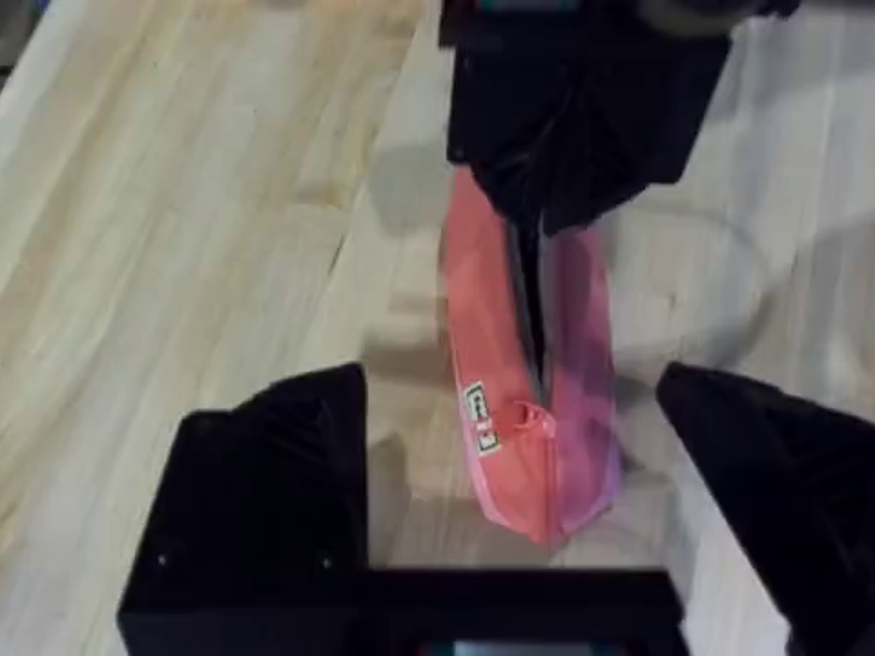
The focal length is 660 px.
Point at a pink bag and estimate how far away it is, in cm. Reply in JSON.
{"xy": [536, 399], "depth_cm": 30.1}
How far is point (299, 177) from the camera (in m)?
0.468
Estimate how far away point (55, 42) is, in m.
0.548
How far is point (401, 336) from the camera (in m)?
0.419
